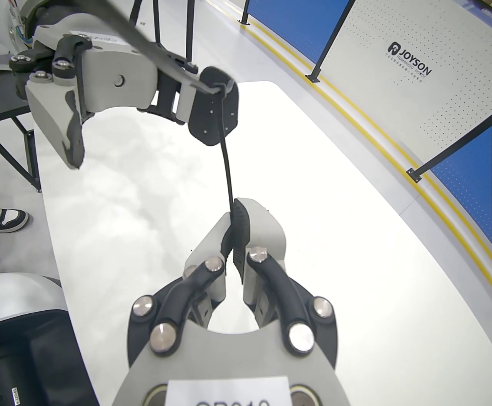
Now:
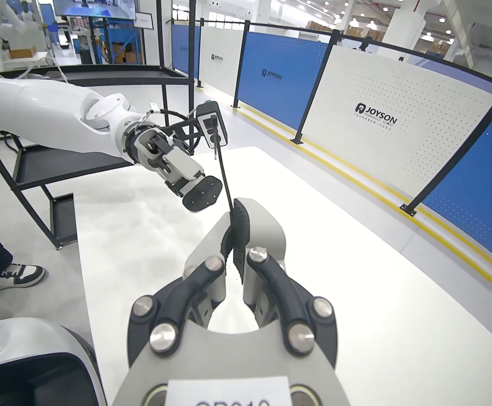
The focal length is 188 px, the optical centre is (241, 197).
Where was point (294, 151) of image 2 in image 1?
[308, 91]
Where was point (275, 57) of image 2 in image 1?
out of view
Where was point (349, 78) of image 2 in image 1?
[389, 7]
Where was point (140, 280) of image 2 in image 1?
[125, 261]
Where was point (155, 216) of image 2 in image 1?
[140, 174]
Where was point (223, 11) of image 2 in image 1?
out of view
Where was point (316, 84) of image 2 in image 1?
[347, 7]
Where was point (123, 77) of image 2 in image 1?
out of view
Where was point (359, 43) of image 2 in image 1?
out of view
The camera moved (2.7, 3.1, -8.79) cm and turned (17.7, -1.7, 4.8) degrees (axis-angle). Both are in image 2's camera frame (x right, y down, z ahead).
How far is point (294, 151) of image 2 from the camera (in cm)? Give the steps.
In image 1: (308, 91)
Lens distortion: small
With the camera's turn undone = (308, 91) rotated by (-17.7, 1.7, -4.8) degrees = (300, 153)
Shift in x = 300 - 294 = 6 px, too small to triangulate
Estimated depth ≈ 186.4 cm
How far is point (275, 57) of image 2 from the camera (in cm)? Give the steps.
In image 1: out of view, so can't triangulate
Estimated depth ≈ 180.9 cm
